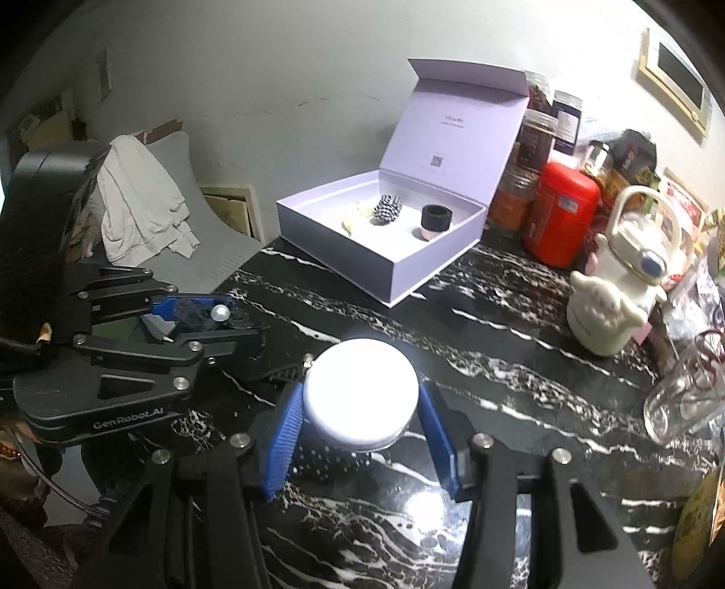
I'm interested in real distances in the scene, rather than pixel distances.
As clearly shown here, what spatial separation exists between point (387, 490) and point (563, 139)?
55.4 centimetres

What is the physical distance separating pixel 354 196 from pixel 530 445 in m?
0.454

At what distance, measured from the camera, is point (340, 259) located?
32.2cm

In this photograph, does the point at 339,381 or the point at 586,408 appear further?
the point at 586,408

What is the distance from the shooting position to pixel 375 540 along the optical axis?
143 millimetres

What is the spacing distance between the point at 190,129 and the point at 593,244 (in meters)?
1.279

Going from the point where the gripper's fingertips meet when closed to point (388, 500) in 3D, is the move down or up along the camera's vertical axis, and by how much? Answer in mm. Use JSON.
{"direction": "down", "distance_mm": 96}

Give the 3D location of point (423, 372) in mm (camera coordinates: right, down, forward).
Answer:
(57, 53, 242)

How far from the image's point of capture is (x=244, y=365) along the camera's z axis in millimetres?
245

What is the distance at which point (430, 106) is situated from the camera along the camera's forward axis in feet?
1.282

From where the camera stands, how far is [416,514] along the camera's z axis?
0.511 ft

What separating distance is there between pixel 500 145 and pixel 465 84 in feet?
0.498

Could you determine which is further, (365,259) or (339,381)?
(365,259)

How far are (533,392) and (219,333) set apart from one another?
263 mm

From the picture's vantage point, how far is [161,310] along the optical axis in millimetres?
139

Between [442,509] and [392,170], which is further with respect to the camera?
[392,170]

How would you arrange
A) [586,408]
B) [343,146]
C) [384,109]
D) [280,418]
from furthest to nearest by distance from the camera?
[343,146], [384,109], [586,408], [280,418]

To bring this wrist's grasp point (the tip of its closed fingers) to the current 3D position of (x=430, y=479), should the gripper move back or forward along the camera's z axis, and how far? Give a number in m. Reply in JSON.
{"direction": "forward", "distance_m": 0.046}

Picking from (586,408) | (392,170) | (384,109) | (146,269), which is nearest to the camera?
(146,269)

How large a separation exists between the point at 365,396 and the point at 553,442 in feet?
0.664

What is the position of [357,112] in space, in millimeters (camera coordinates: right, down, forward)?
(-5, -486, 548)

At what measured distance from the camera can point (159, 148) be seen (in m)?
0.632

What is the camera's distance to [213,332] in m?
0.137

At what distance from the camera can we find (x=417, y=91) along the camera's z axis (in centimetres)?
39.9

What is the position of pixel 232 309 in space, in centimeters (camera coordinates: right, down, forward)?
(-8.3, -0.3, 16.8)

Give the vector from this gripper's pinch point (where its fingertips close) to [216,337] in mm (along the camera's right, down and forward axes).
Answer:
(-78, -24, 6)

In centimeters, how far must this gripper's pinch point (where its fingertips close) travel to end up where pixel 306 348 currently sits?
14.2
